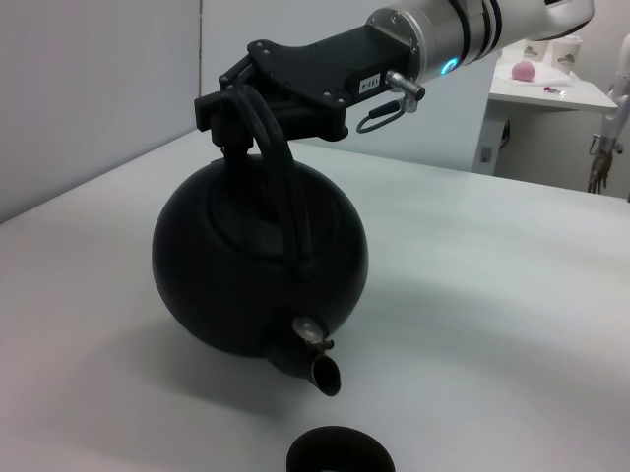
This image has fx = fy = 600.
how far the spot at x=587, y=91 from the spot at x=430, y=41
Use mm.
Looks like 1609 mm.
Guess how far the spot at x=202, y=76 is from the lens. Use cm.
85.8 cm, roughly.
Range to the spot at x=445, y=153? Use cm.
81.8 cm or so.
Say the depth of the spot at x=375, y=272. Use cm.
Its depth is about 52.2 cm.
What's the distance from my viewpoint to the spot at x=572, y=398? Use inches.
It's roughly 15.3 in from the lens.
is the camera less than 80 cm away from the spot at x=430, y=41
Yes
